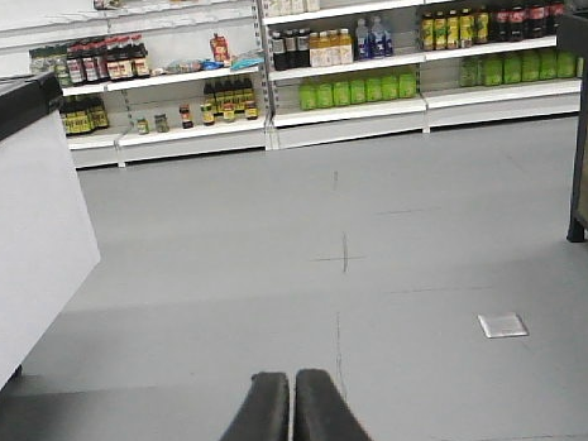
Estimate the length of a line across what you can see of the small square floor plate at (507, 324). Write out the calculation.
Actual size ≈ 12.0 cm
Endpoints: (481, 327), (524, 323)
Size in the image = √((524 - 481)² + (327 - 323)²) = 43 px
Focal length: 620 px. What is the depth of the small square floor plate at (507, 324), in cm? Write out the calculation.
Depth = focal length · actual size / size in the image = 620 · 12.0 / 43 = 173.0 cm
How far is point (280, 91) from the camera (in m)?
3.893
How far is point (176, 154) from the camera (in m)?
3.787
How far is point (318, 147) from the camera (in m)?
3.665
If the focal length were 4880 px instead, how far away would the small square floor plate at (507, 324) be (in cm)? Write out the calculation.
Depth = focal length · actual size / size in the image = 4880 · 12.0 / 43 = 1361.9 cm
